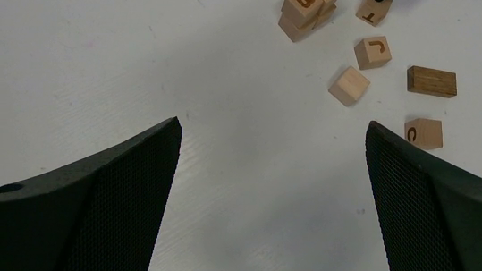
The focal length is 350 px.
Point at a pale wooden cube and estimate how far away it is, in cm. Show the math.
Position in the image: (349, 88)
Opposite edges: (338, 100), (361, 74)
Size in the image = sqrt((361 - 338)^2 + (100 - 74)^2) = 35 px
Real size ≈ 3.9 cm
Depth = focal length * real size / size in the image = 350 * 3.9 / 35 = 39.0 cm
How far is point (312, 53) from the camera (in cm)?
41.9
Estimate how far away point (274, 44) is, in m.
0.41
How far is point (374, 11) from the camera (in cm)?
42.3
